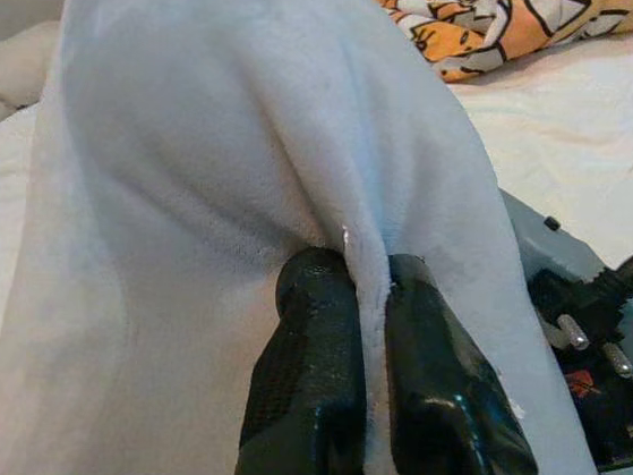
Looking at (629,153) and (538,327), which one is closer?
(538,327)

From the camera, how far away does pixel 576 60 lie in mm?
533

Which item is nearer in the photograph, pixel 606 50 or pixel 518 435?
pixel 518 435

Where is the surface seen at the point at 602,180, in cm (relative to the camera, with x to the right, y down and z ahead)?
(25.5, -5.0, 40.5)

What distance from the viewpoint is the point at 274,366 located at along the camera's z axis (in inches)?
2.57

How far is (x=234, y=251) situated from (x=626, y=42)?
60.8cm

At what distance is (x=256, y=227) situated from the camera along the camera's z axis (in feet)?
0.340

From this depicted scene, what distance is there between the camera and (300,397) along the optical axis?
6.1cm

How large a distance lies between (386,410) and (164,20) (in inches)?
3.79

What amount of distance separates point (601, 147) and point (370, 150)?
430 millimetres

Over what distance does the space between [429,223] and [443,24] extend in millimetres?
636

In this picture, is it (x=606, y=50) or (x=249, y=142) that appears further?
(x=606, y=50)

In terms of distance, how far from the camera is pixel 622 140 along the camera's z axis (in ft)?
1.424

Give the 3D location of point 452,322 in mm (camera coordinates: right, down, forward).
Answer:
(21, 13, 69)

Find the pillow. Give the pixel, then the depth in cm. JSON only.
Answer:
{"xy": [214, 169], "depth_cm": 10.1}

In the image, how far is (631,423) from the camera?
0.426ft

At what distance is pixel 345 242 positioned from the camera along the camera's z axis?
0.273 feet

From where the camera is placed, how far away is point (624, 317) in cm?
12.1
